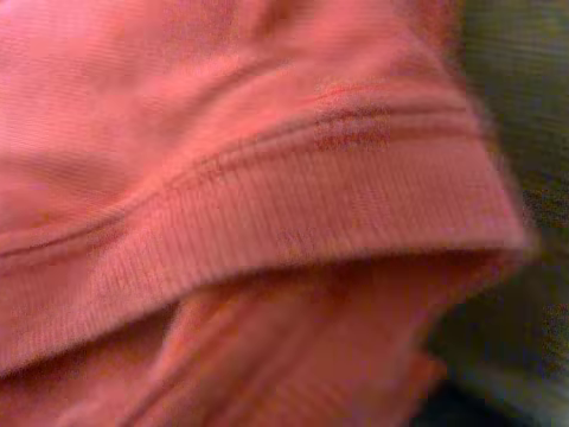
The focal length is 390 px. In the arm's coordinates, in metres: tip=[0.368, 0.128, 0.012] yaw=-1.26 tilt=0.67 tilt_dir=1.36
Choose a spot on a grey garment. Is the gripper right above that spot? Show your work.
Grey garment: at (526, 342)
Going straight down, the gripper lands at: (233, 353)
Gap right in the image ~ 0.058 m
Gap up in the image ~ 0.009 m
Image right, in the arm's axes = (cos(yaw), sin(yaw)) = (cos(-1.26), sin(-1.26)) = (0.306, -0.952)
Image up, in the arm's axes = (-sin(yaw), cos(yaw)) = (0.952, 0.306)
Move = gap right * image right + gap up * image up = 0.058 * (0.306, -0.952) + 0.009 * (0.952, 0.306) = (0.026, -0.052) m
Target = tip + move = (0.368, 0.128) + (0.026, -0.052) = (0.394, 0.076) m
Distance to move = sqrt(0.026**2 + (-0.052)**2) = 0.058 m
Lined up (within 0.02 m)? 0.058 >= 0.02, so no
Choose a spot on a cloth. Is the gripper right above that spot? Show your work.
Cloth: at (189, 206)
Going straight down, the gripper lands at: (233, 353)
Gap right in the image ~ 0.001 m
Gap up in the image ~ 0.037 m
Image right, in the arm's axes = (cos(yaw), sin(yaw)) = (cos(-1.26), sin(-1.26)) = (0.306, -0.952)
Image up, in the arm's axes = (-sin(yaw), cos(yaw)) = (0.952, 0.306)
Move = gap right * image right + gap up * image up = 0.001 * (0.306, -0.952) + 0.037 * (0.952, 0.306) = (0.036, 0.010) m
Target = tip + move = (0.368, 0.128) + (0.036, 0.010) = (0.404, 0.138) m
Distance to move = sqrt(0.036**2 + 0.010**2) = 0.037 m
Lined up (within 0.02 m)? 0.037 >= 0.02, so no
